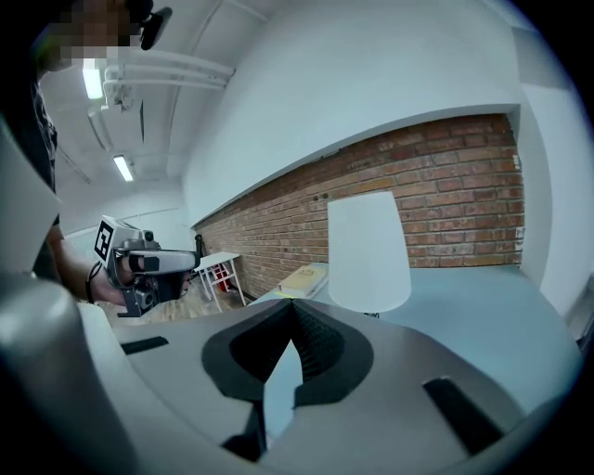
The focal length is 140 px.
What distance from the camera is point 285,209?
3.594ft

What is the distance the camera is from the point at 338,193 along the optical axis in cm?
78.3

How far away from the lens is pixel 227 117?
115.3 centimetres

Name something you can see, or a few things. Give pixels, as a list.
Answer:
- lamp (367, 251)

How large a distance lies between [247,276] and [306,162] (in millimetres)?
1719

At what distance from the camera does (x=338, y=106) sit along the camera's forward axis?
0.52m

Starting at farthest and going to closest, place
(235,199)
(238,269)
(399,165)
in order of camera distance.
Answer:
(238,269) > (235,199) > (399,165)

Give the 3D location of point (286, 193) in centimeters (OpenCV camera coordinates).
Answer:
(-8.3, -31.2, 104.6)

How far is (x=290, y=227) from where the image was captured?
110.2 centimetres

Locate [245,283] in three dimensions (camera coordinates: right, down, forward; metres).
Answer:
(-0.800, 0.765, 2.028)

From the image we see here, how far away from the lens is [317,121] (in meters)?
0.61

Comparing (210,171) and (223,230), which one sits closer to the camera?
(210,171)

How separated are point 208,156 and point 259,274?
5.975 ft

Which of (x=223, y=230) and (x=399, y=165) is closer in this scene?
(x=399, y=165)

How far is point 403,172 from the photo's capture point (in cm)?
53.6

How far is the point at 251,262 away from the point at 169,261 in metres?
1.64

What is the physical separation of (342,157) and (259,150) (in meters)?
0.62

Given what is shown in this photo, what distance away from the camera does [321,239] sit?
0.94 meters
